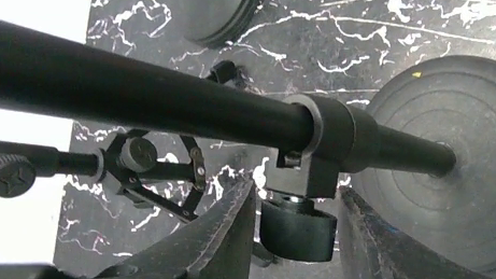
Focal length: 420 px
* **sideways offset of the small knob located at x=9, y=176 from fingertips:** Left: 6 inches
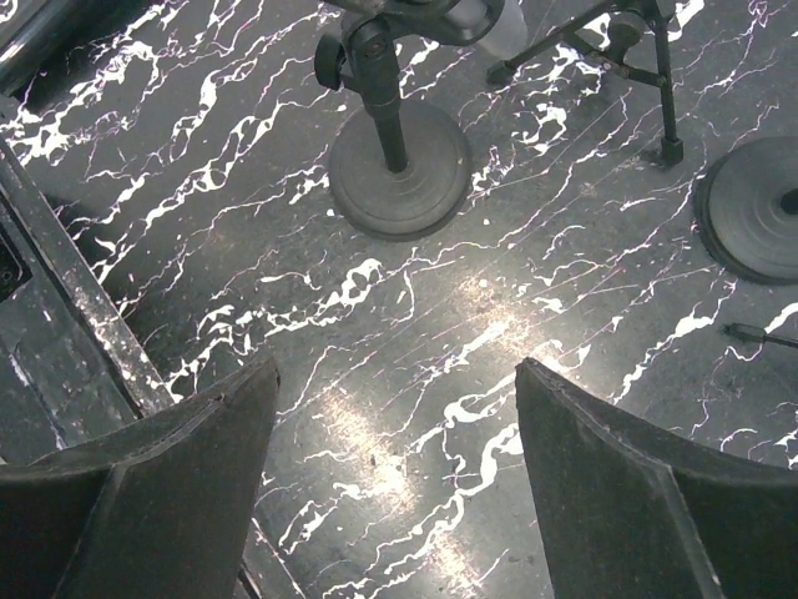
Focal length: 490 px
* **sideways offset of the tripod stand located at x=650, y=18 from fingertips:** Right: 6 inches
